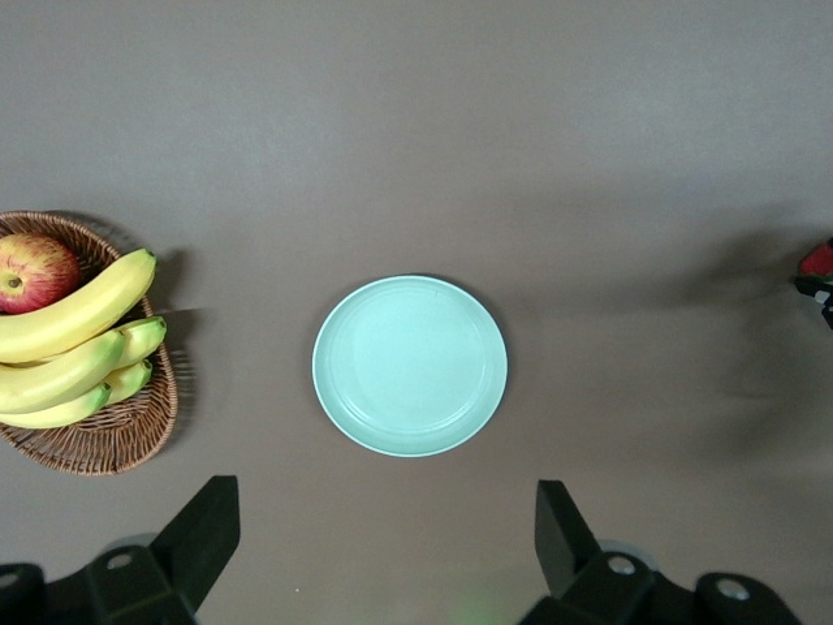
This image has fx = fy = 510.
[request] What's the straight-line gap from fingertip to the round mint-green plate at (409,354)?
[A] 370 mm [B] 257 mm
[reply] A
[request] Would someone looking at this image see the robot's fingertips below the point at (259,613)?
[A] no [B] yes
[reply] A
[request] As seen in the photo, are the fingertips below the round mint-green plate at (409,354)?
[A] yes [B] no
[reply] A
